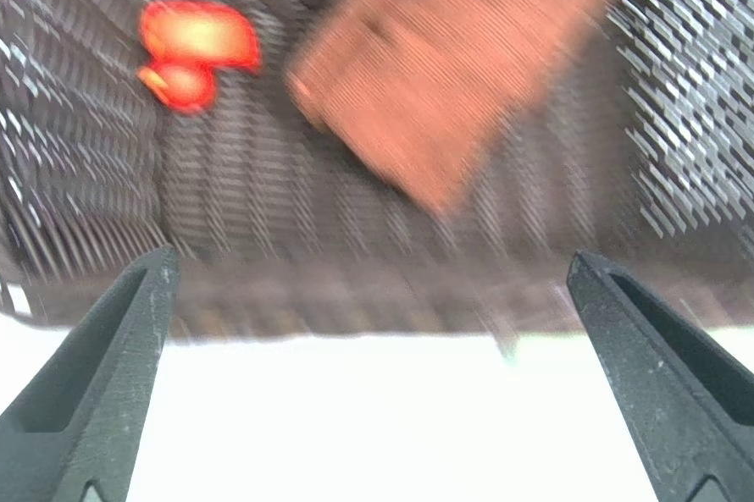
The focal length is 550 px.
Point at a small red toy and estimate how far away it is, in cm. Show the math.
Pixel: (200, 35)
Edges: (149, 55), (260, 57)
Size in pixels = √((260 − 149)² + (57 − 55)²) = 111 px
Real size ≈ 5.4 cm
Depth = focal length × real size ÷ size in pixels = 550 × 5.4 ÷ 111 = 26.8 cm
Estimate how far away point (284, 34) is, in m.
0.280
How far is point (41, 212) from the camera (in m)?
0.198
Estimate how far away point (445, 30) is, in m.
0.210
